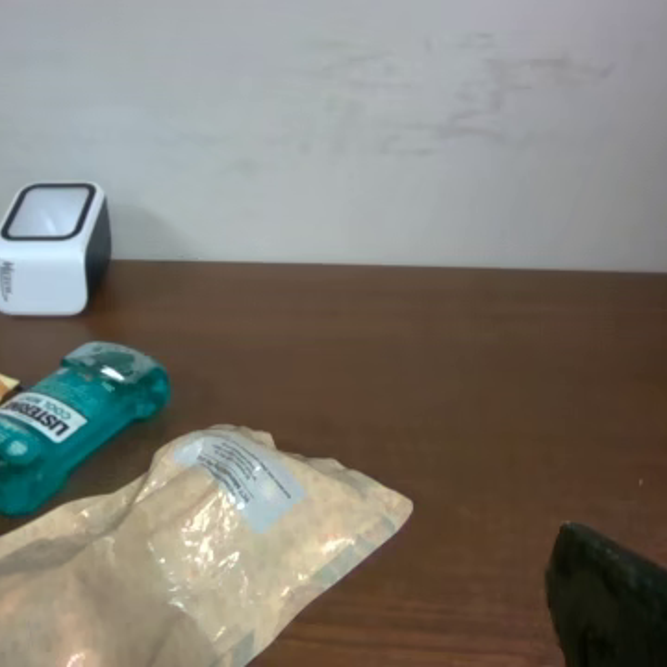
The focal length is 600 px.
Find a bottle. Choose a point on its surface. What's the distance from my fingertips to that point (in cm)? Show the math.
Where the fingertips would meet: pixel (256, 552), depth ~ 9.5 cm
Bottle: pixel (10, 453), depth ~ 32.1 cm
Forward = object depth - fingertip depth = 32.1 - 9.5 = 22.6 cm
Right of the fingertips ~ -13.3 cm
Down from the fingertips ~ 3.0 cm
Straight-line distance = sqrt(forward**2 + right**2 + down**2) = sqrt(22.6**2 + (-13.3)**2 + 3.0**2) = 26.4 cm
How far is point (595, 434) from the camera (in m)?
0.380
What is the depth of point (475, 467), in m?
0.358
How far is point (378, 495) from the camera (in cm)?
29.8
